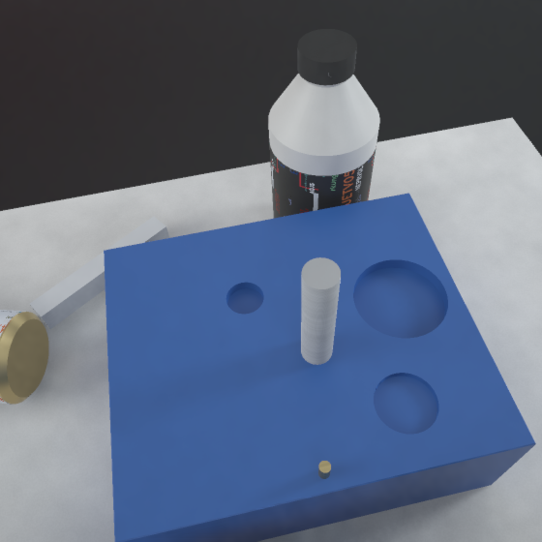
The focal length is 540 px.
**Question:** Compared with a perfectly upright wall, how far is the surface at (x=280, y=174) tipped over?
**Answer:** 0°

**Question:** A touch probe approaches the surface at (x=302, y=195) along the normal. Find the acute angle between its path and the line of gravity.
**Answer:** 90°

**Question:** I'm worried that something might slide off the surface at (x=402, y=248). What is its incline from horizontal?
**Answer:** 0°

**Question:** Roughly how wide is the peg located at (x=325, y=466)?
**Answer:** 0.5 centimetres

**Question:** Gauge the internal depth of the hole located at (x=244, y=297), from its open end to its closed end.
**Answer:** 0.6 centimetres

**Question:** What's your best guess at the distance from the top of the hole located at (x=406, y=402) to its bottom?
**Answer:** 0.4 centimetres

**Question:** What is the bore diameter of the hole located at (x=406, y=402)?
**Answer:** 2.9 centimetres

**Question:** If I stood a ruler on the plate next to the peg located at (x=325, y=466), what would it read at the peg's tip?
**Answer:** 0.9 centimetres

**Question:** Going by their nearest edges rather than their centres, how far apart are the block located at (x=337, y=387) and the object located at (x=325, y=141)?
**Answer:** 0.4 centimetres

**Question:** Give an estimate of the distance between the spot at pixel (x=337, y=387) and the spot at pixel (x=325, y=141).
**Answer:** 12.9 centimetres

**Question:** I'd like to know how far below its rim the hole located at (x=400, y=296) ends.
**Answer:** 0.7 centimetres

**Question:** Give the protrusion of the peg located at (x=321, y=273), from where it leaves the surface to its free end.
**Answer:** 6.5 centimetres

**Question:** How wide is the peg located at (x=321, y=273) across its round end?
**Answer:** 1.5 centimetres

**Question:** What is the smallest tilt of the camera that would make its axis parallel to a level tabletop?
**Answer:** 54°

